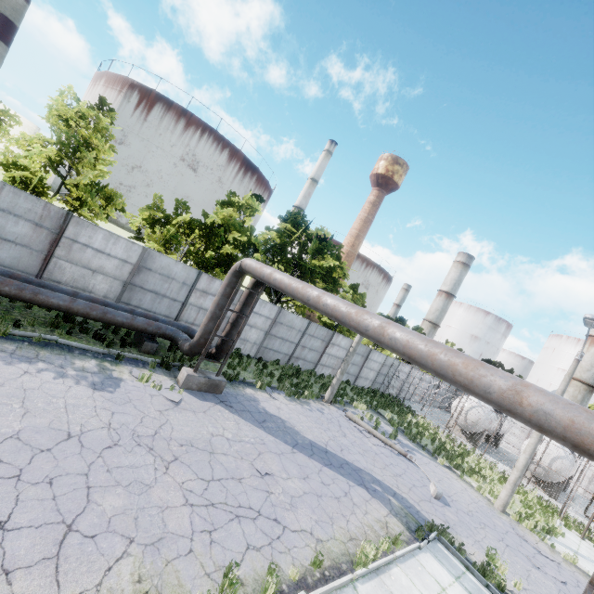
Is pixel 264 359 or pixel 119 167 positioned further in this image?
pixel 119 167

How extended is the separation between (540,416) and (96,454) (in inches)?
318

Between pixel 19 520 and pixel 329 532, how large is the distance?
6401 mm

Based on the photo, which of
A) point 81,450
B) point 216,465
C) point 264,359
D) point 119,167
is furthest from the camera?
point 119,167

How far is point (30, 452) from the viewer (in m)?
5.62

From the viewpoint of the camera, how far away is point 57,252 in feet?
38.6

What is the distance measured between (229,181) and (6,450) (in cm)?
7875

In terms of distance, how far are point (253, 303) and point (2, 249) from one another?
940 cm

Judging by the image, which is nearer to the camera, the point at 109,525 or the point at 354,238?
the point at 109,525

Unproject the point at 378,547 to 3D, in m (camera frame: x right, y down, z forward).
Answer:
(2.03, 6.26, 7.44)

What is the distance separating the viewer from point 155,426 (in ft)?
26.6

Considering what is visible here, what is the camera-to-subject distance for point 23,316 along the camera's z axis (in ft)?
33.5

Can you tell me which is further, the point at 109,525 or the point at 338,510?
the point at 338,510

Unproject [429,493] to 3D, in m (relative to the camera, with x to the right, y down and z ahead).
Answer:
(5.68, 8.44, 12.77)

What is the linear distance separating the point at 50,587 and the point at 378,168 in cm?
7459

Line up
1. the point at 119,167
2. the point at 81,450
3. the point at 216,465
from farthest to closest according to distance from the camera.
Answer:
the point at 119,167 > the point at 216,465 > the point at 81,450

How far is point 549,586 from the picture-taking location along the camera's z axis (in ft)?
33.9

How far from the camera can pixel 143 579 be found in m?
4.56

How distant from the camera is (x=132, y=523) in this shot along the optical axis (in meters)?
5.29

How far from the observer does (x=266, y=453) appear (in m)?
9.54

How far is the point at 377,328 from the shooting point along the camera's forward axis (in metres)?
6.11

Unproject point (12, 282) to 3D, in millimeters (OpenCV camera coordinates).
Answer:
(-8800, -445, 9188)

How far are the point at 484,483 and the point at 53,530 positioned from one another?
21762 mm
